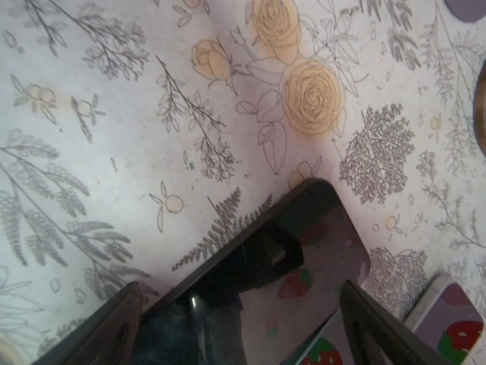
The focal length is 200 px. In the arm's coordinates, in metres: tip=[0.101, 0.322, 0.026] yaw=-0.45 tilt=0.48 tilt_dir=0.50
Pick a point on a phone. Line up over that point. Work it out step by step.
Phone: pixel (258, 298)
Spot straight below the gripper: (233, 281)
Offset right in the picture ≈ 0.013 m
Offset up in the picture ≈ -0.011 m
Picture right, in the arm's axes = (cos(yaw), sin(yaw)) = (cos(-0.45), sin(-0.45)) = (0.900, -0.435)
Picture up, in the arm's axes = (-sin(yaw), cos(yaw)) = (0.435, 0.900)
Move = offset right × picture right + offset up × picture up = 0.013 × (0.900, -0.435) + (-0.011) × (0.435, 0.900) = (0.007, -0.016) m
New position = tip + move = (0.101, 0.322) + (0.007, -0.016) = (0.108, 0.306) m
Distance to move = √(0.007² + (-0.016)²) = 0.017 m
Lined up before moving (within 0.02 m)? 0.017 < 0.02, so yes
